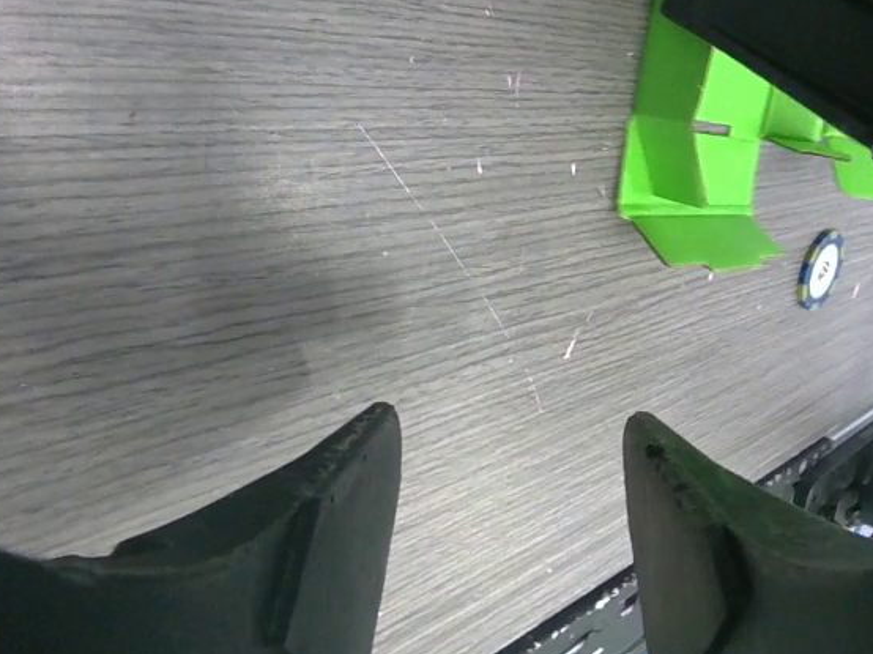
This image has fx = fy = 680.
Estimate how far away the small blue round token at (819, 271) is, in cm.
32.3
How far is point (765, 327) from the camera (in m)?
0.31
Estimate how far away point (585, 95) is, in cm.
18.8
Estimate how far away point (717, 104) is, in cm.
22.6
